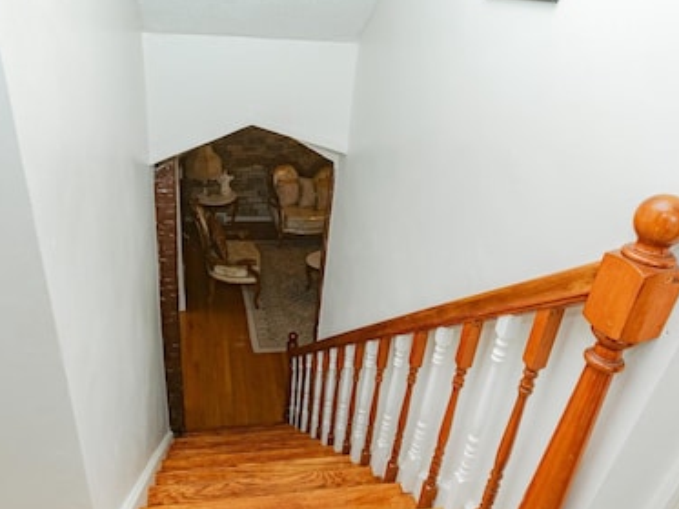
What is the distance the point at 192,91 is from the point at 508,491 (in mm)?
2266

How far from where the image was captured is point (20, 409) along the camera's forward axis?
99cm

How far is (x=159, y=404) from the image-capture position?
2947 millimetres

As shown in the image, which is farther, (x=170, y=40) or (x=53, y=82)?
(x=170, y=40)

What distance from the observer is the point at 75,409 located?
1.06 metres

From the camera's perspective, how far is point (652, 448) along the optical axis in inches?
39.5

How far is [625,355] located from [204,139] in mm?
2321

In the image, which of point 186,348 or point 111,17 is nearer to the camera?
point 111,17

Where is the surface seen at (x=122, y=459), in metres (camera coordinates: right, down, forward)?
(-0.73, 0.68, 1.69)

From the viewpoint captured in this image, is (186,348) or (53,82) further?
(186,348)

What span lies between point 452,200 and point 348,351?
99 centimetres

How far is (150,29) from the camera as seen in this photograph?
2.46 metres

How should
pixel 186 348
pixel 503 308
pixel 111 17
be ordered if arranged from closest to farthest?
pixel 503 308, pixel 111 17, pixel 186 348

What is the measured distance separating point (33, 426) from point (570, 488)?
109cm

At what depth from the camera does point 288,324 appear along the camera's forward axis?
5.15m

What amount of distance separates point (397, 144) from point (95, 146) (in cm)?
121

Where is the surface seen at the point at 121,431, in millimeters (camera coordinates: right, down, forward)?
(-734, 594, 1693)

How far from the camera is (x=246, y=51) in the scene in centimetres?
265

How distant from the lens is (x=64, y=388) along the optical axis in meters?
1.00

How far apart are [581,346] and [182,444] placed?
2.68 metres

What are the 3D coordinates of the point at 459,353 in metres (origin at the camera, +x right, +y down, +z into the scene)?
(0.30, 0.26, 1.39)

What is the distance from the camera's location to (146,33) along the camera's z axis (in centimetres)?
247

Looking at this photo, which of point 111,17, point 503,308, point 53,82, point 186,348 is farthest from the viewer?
point 186,348
